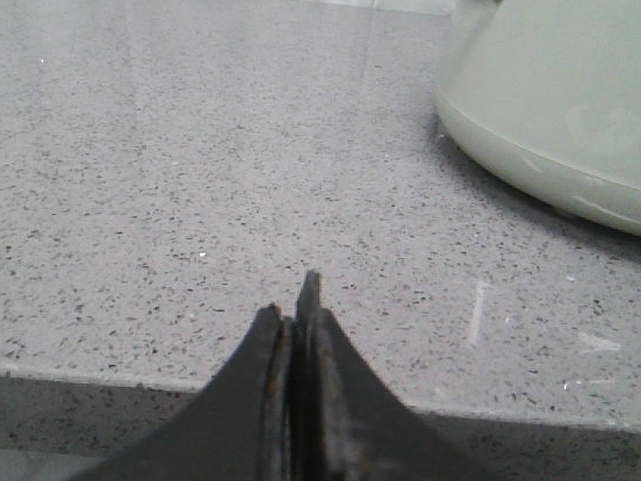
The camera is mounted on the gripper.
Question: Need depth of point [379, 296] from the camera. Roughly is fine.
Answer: It's 23cm away.

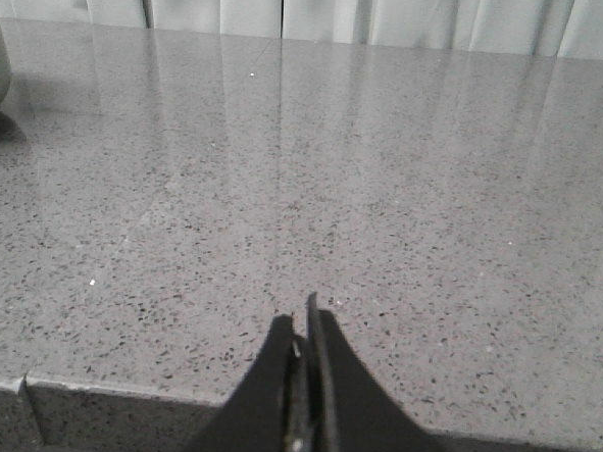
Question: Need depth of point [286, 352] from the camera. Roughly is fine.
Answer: It's 9cm away.

